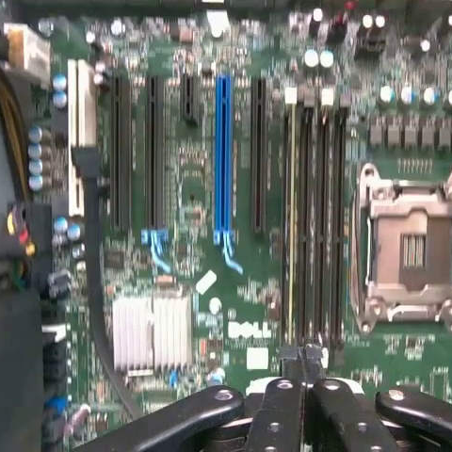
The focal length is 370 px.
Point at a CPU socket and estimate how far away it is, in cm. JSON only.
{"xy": [411, 226], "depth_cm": 22.6}
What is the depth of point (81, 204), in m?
0.21
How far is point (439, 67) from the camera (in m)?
0.23
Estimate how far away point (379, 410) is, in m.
0.10
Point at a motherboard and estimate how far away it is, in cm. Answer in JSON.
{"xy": [295, 155], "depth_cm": 22.3}
